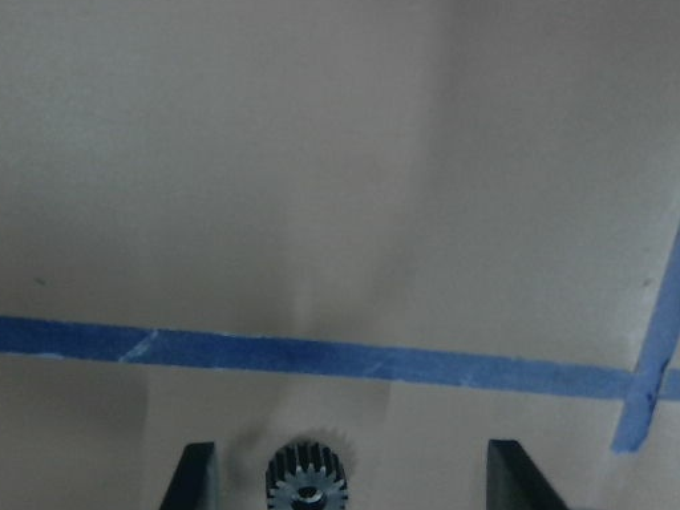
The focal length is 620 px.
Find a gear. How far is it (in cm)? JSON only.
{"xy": [306, 477], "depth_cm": 16.0}
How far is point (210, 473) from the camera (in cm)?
14.2
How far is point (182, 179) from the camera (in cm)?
14.5
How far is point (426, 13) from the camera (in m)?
0.14
